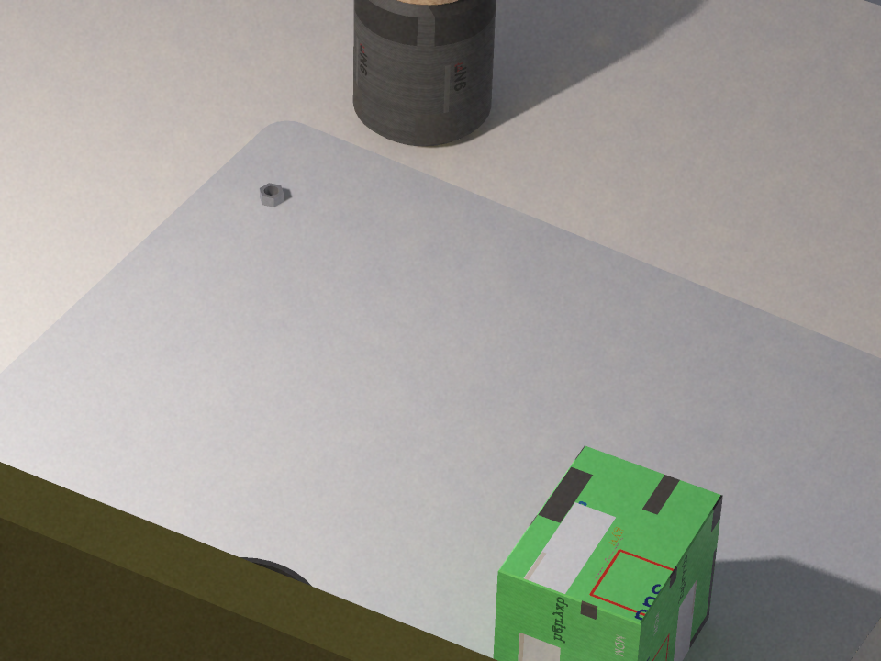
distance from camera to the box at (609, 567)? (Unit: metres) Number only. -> 1.57
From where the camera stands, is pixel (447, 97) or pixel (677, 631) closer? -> pixel (677, 631)
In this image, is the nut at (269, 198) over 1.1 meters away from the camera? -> yes
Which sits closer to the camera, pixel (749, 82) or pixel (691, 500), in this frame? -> pixel (691, 500)
